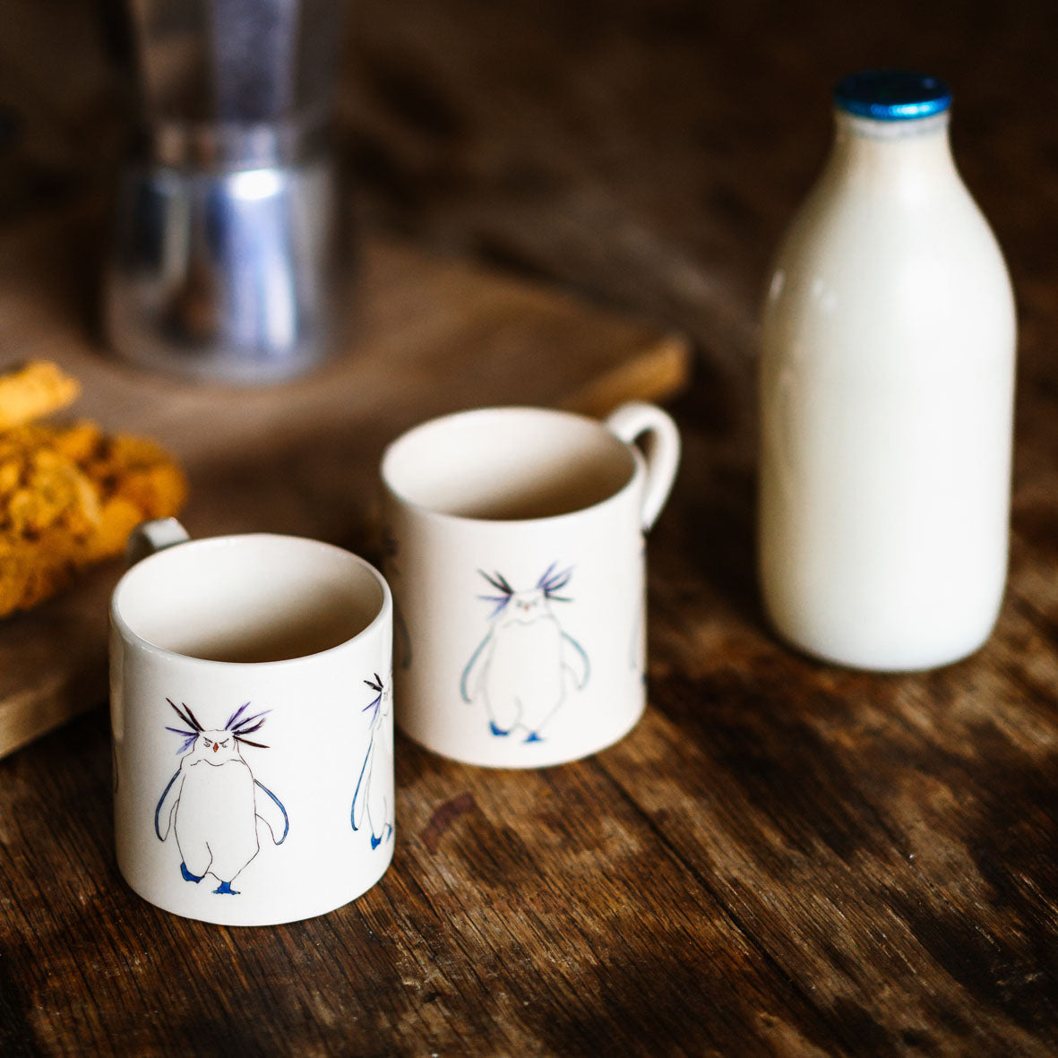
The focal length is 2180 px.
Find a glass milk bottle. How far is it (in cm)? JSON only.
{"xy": [886, 397], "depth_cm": 67.4}
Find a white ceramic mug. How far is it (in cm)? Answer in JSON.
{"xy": [250, 725], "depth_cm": 58.3}
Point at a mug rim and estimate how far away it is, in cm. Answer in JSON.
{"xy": [231, 543], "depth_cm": 63.3}
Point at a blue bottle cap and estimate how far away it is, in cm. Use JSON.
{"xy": [892, 95], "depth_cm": 65.2}
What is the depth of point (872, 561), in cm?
69.8
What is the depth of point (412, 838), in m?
0.648
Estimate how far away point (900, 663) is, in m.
0.715
